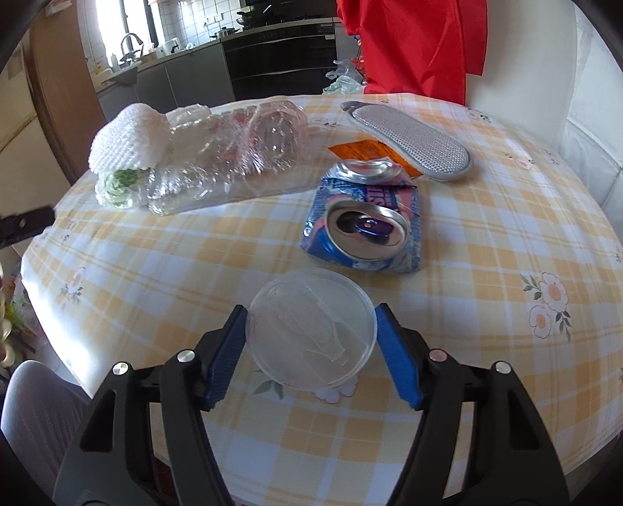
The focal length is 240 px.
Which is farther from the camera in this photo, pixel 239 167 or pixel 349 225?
pixel 239 167

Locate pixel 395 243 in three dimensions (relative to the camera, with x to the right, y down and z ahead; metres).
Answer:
(0.048, -0.003, 0.134)

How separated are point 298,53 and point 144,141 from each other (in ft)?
5.97

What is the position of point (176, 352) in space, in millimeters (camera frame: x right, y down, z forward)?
(-89, 67, 128)

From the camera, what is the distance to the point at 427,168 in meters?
0.20

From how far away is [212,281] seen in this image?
16.2 centimetres

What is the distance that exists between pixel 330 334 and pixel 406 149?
0.20 metres

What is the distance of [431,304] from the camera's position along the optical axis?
0.13 meters

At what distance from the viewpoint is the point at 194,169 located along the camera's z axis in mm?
201

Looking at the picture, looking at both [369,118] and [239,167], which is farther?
[369,118]

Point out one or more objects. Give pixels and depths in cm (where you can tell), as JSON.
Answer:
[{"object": "table", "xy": [487, 311], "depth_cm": 12.3}, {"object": "crushed blue drink can", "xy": [364, 230], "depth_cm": 13.9}, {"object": "clear round plastic lid", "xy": [312, 329]}, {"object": "crushed clear plastic bottle", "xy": [230, 156]}, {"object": "orange printed card", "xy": [360, 150], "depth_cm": 23.2}, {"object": "grey mesh insole", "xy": [409, 140]}]

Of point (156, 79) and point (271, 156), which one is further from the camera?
point (156, 79)

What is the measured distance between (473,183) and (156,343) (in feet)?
1.05

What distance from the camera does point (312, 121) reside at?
32.8 cm

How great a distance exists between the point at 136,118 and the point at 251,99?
198.5 cm

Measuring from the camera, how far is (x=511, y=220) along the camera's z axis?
169 mm

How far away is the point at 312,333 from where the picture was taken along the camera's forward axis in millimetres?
115

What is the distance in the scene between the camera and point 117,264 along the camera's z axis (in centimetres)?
18.3
